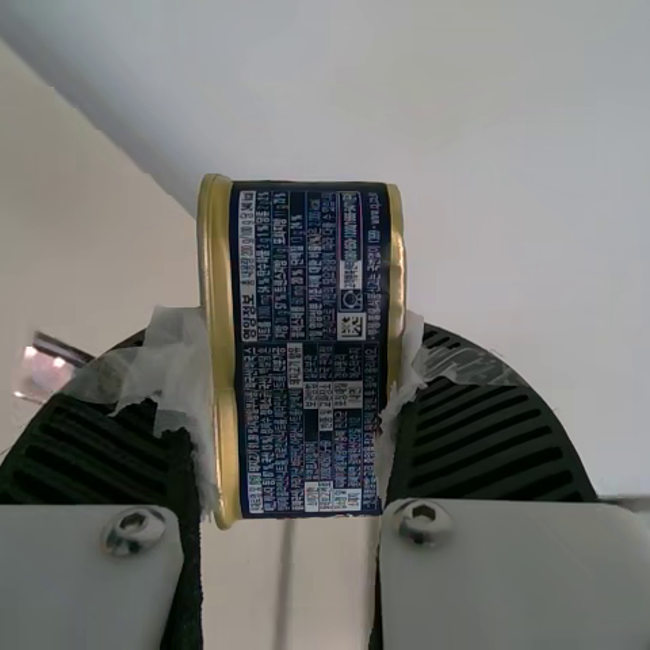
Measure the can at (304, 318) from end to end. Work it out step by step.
Real size: about 7.7 cm
Endpoints: (298, 182), (313, 515)
Size in pixels = sqrt((313 - 298)^2 + (515 - 182)^2) = 333 px
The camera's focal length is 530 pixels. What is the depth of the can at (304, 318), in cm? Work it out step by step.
Depth = focal length * real size / size in pixels = 530 * 7.7 / 333 = 12.3 cm
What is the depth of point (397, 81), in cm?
50.1
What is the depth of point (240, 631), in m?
0.633
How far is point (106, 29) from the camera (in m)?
0.459
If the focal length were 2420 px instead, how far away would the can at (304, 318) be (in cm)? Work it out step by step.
Depth = focal length * real size / size in pixels = 2420 * 7.7 / 333 = 56.0 cm
